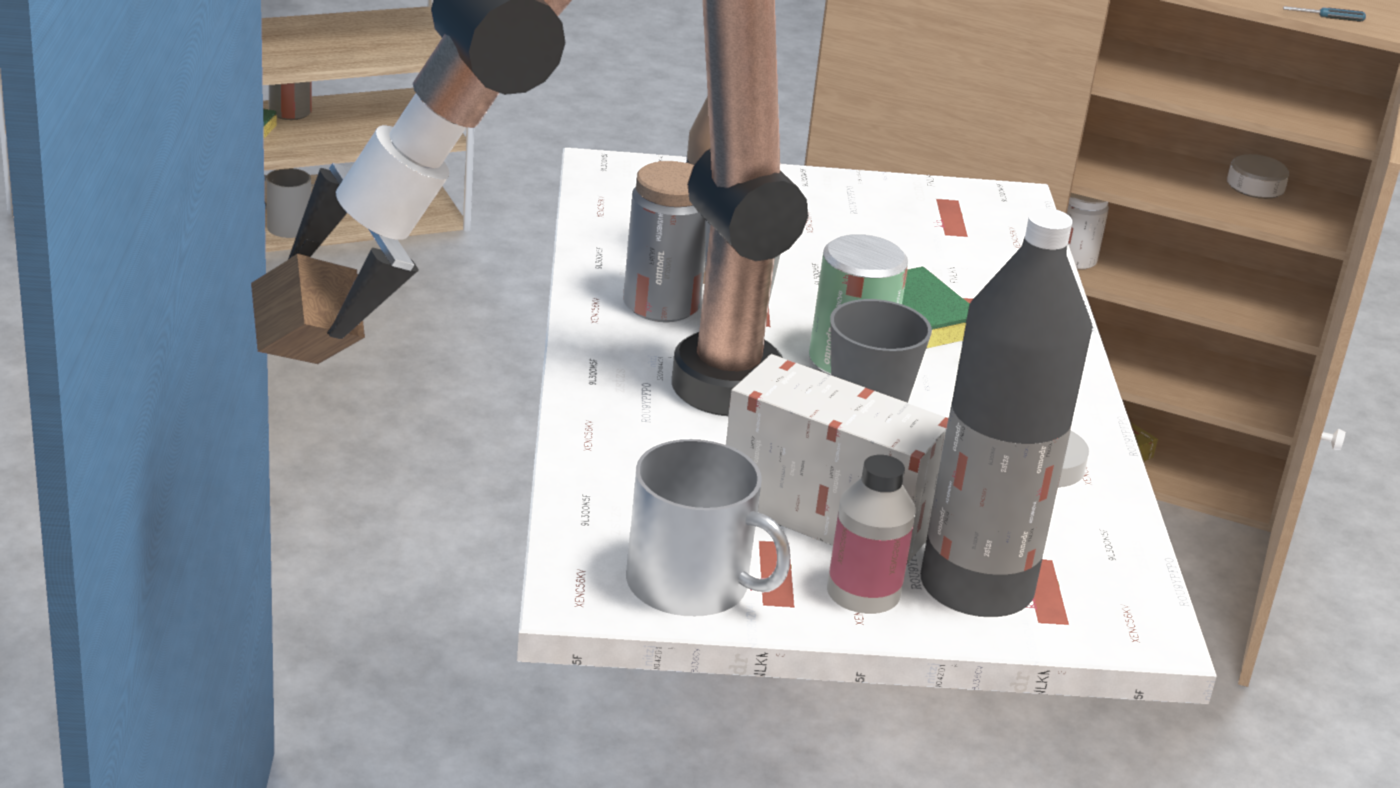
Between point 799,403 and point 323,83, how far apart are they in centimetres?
291.1

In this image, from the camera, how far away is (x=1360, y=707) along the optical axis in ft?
9.56

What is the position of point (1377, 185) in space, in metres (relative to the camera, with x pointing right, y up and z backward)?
(0.854, 0.263, -2.683)

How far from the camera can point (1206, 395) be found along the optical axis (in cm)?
325.3

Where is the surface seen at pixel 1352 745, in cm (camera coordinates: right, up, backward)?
(87.1, -46.9, -284.4)

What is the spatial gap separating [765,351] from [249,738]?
0.92m

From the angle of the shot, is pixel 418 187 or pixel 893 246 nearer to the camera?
pixel 418 187

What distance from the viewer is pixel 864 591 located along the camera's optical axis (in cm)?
156.3

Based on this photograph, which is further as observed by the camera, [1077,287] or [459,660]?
[459,660]

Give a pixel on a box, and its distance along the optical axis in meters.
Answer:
[828,444], 1.602 meters

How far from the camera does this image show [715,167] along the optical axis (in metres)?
1.70

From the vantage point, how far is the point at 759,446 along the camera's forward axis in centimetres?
163.6

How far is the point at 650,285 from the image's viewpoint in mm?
1888

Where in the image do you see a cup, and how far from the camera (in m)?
(878, 345), 1.802 m

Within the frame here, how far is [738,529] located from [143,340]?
49.9 cm

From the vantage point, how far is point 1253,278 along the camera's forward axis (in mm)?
3254

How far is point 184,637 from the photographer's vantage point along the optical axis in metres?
1.94

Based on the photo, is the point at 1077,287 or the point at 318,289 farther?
the point at 318,289

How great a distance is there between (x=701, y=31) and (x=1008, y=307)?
132.73 inches
